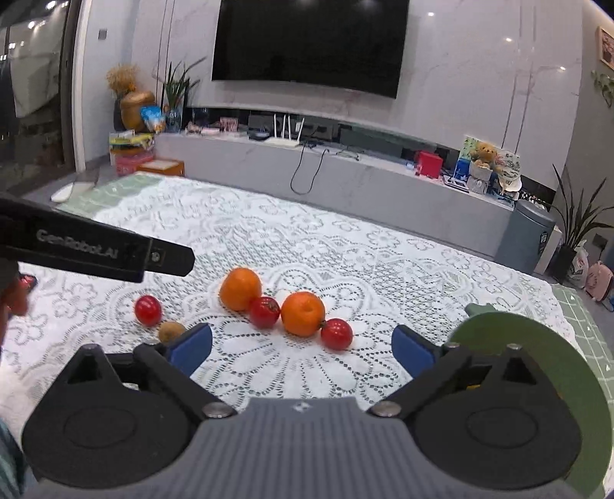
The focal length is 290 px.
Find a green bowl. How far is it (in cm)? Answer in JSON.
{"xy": [487, 331], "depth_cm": 21.3}
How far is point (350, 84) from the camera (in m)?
1.395
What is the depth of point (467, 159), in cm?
141.6
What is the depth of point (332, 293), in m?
0.346
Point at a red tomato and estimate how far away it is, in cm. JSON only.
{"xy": [265, 311], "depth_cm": 27.2}
